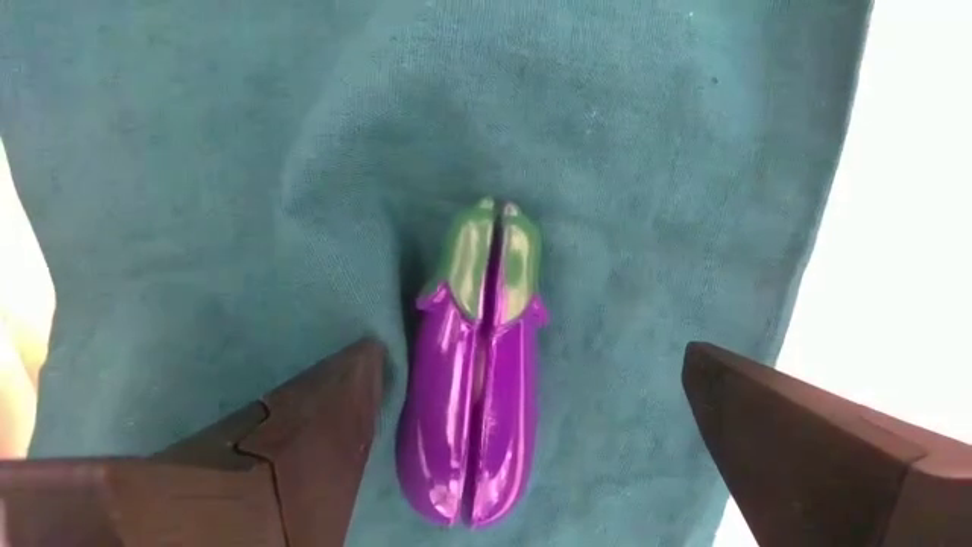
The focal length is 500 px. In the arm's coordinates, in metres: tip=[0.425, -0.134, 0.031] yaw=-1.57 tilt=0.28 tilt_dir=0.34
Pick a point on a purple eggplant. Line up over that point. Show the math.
Purple eggplant: pixel (474, 373)
Going straight down, the gripper lands at: (529, 363)
Offset right in the image ≈ -0.012 m
Offset up in the image ≈ -0.001 m
Image right, in the arm's axes = (cos(yaw), sin(yaw)) = (cos(-1.57), sin(-1.57)) = (0.001, -1.000)
Image up, in the arm's axes = (-sin(yaw), cos(yaw)) = (1.000, 0.001)
Move = offset right × image right + offset up × image up = -0.012 × (0.001, -1.000) + (-0.001) × (1.000, 0.001) = (-0.001, 0.012) m
Target = tip + move = (0.425, -0.134) + (-0.001, 0.012) = (0.424, -0.122) m
Length of the move = √((-0.001)² + 0.012²) = 0.012 m
Lined up before the move (within 0.02 m)? 0.012 < 0.02, so yes
